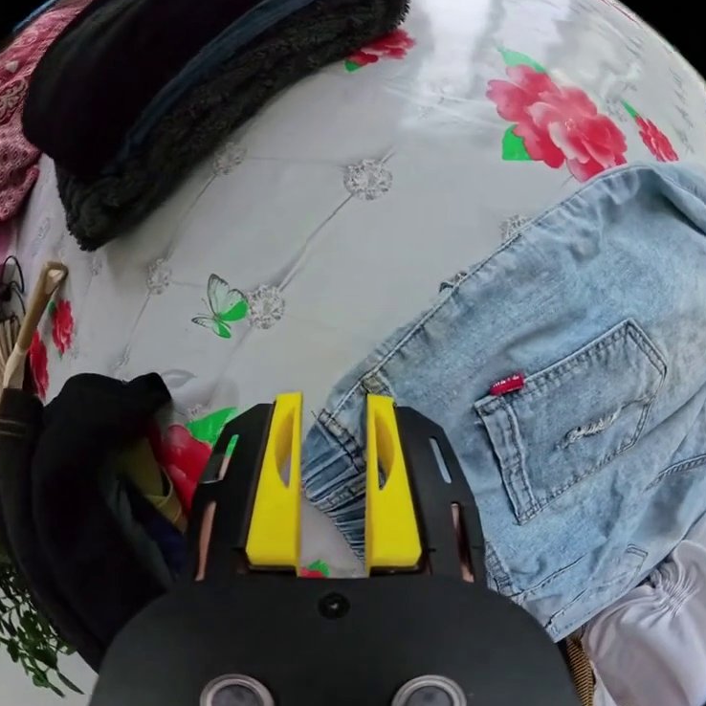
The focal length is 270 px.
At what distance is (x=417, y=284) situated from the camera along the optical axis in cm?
21.4

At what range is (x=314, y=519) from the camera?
0.801 ft

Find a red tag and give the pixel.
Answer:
(506,383)

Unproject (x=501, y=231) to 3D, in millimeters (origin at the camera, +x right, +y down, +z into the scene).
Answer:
(126, -107, 201)

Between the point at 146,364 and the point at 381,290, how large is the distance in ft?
0.875

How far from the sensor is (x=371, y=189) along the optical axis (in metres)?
0.212

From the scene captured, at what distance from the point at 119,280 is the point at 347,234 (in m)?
0.282

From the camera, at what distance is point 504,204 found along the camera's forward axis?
0.649 ft

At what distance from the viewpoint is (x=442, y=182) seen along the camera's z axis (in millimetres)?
203

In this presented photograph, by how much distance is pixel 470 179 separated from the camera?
0.656 ft

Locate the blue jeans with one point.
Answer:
(547, 388)

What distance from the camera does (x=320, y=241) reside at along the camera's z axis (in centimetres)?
22.0

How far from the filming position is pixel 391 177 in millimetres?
208

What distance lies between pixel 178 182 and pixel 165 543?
0.405 m

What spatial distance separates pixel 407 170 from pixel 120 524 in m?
0.413

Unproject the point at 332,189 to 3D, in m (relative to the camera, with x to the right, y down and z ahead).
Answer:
(-0.016, -0.144, 0.215)
